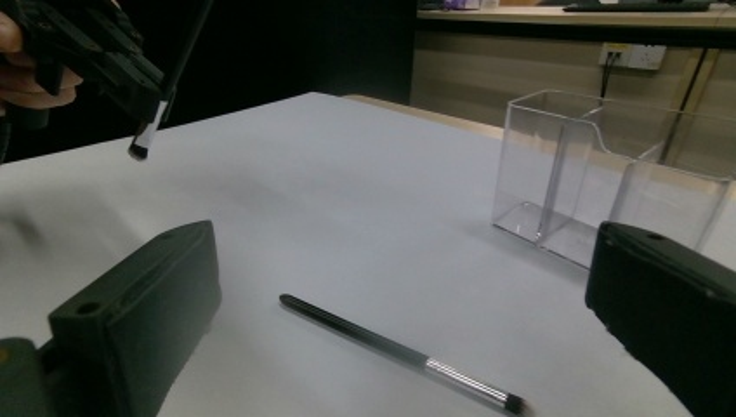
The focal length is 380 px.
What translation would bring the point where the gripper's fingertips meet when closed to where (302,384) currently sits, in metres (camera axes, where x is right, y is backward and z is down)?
(-0.042, -0.080, 0.084)

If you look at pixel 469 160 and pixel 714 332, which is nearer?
pixel 714 332

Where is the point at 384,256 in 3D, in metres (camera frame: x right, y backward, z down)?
(0.013, -0.282, 0.036)

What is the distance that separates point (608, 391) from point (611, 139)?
17.4cm

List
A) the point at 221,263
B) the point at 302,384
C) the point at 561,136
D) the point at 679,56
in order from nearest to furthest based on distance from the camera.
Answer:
the point at 302,384, the point at 561,136, the point at 221,263, the point at 679,56

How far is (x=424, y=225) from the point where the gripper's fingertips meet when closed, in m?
0.21

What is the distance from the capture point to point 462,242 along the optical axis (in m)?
0.29

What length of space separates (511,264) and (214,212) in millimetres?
257

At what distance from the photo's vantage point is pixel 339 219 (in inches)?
12.87

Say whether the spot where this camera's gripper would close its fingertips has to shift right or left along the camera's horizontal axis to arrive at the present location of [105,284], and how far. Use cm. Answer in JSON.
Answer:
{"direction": "left", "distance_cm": 4.9}

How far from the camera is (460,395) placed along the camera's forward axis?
7.25 inches

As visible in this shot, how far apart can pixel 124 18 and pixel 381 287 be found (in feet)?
0.82

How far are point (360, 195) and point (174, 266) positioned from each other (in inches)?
11.91

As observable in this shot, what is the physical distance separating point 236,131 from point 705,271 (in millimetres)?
552

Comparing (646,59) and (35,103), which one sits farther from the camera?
(646,59)

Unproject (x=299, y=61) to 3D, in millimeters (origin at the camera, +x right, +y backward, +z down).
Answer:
(-187, -1038, -402)

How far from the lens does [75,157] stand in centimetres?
47.5

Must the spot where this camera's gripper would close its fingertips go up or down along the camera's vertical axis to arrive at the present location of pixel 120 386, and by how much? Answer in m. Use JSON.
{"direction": "down", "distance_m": 0.018}

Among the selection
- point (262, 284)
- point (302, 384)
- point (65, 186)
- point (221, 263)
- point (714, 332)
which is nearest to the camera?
point (714, 332)

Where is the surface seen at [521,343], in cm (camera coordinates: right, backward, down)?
(8.6, -20.9, 7.5)

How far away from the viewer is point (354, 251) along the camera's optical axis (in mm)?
289

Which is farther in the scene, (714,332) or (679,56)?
(679,56)

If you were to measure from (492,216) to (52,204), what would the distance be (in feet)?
1.36

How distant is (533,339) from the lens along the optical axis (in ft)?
0.69

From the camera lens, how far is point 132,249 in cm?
29.9

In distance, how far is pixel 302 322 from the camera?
229 mm

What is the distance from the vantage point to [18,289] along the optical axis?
0.856 ft
